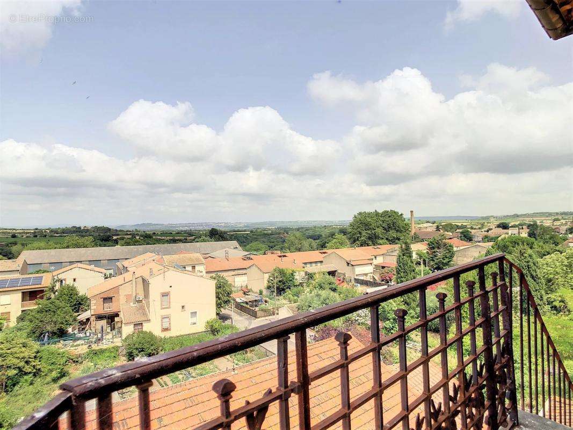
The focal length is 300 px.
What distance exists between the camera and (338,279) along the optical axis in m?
29.4

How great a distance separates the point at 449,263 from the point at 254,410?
3606 cm

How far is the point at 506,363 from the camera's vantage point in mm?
1809

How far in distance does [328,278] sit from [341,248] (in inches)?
898

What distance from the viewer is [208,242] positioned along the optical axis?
178 ft

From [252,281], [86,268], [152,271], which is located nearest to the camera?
[152,271]

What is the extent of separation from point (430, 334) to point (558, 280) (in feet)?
26.9

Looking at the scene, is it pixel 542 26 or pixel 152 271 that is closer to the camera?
pixel 542 26

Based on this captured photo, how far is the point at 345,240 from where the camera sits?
50531 mm

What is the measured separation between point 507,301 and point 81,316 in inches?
965

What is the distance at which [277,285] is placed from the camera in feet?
87.0

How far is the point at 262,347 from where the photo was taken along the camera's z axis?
10219 millimetres

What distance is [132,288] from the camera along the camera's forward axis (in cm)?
1950

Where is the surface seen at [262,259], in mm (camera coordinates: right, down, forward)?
(-2530, 4638, 31922)

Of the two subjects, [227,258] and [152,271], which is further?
[227,258]

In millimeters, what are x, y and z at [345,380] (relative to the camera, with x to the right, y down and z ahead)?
(180, 509, 939)

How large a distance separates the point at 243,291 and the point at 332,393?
25846 mm

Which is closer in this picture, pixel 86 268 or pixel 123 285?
pixel 123 285

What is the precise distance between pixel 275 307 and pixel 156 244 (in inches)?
1619

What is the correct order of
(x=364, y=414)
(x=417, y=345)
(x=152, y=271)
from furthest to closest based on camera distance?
(x=152, y=271) → (x=417, y=345) → (x=364, y=414)

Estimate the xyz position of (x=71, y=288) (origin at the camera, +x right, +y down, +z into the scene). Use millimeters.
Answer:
(-13914, 4783, 19750)

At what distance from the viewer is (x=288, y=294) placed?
984 inches

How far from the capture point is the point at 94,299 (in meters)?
19.3
